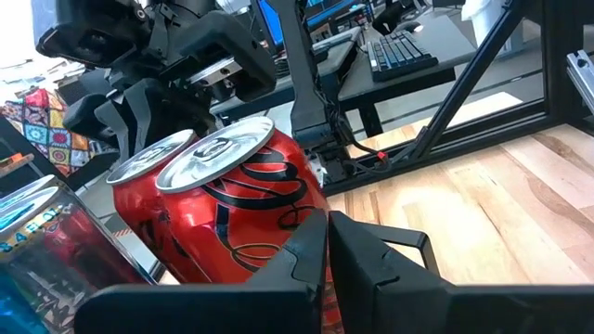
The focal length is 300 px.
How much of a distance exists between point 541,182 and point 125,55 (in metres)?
0.47

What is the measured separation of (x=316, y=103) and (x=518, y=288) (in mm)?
463

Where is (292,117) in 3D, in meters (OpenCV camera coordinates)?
(-0.011, -0.086, 0.497)

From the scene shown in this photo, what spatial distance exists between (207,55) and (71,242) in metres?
0.12

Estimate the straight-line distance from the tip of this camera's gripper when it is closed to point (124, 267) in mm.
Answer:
109

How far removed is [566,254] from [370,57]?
0.71 metres

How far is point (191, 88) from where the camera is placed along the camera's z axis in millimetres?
212

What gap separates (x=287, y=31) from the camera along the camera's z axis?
1.605ft

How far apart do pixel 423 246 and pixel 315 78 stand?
0.39m

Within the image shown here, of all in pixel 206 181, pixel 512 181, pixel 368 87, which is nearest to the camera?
pixel 206 181

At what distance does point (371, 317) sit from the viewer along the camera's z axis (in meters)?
0.06

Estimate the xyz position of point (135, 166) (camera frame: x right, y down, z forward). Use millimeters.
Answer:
(-72, -1, 131)

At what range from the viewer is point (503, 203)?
1.241ft

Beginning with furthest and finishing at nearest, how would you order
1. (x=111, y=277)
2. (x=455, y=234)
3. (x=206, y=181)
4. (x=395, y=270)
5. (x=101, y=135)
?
(x=455, y=234) > (x=101, y=135) > (x=111, y=277) > (x=206, y=181) > (x=395, y=270)

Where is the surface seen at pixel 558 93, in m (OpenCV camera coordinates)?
(0.378, -0.112, 0.434)

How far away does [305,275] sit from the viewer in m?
0.06

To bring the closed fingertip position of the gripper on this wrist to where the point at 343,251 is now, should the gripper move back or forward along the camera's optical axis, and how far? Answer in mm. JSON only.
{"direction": "back", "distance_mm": 29}

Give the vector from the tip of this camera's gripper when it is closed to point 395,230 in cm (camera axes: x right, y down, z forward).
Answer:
(4.4, 1.5, 5.9)

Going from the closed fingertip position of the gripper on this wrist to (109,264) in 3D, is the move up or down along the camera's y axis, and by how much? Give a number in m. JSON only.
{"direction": "down", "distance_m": 0.026}

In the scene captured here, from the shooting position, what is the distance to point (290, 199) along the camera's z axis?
108 mm

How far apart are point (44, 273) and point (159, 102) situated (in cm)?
12.0

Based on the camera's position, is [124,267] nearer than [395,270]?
No

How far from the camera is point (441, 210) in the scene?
411 millimetres

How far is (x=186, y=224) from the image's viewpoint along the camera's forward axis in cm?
10.4

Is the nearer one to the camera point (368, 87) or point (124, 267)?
point (124, 267)

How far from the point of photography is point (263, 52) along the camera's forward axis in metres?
0.20

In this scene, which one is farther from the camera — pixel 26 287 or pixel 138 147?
pixel 138 147
